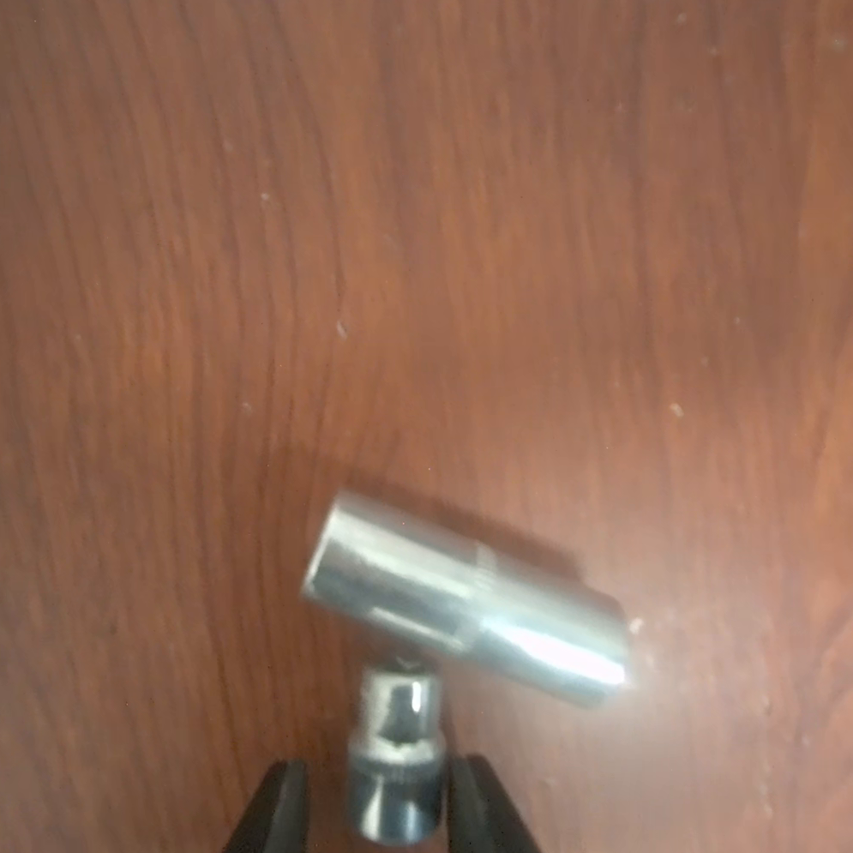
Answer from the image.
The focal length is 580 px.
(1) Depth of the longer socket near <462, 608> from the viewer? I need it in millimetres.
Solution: 87 millimetres
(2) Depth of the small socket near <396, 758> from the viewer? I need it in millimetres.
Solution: 93 millimetres
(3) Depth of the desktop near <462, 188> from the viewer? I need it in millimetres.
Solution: 92 millimetres
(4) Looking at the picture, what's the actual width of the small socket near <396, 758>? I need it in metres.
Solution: 0.016 metres
